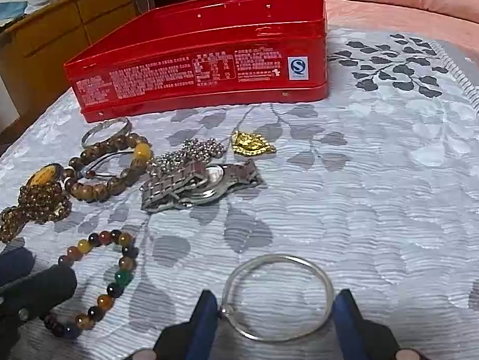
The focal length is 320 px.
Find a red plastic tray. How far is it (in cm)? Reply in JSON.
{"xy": [242, 48], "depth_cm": 20.8}
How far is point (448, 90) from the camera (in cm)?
24.4
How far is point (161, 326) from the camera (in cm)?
12.8
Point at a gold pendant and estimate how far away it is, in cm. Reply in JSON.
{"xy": [245, 143], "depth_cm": 20.1}
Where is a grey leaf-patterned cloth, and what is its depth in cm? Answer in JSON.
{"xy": [410, 182], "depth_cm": 17.1}
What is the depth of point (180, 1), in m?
1.805
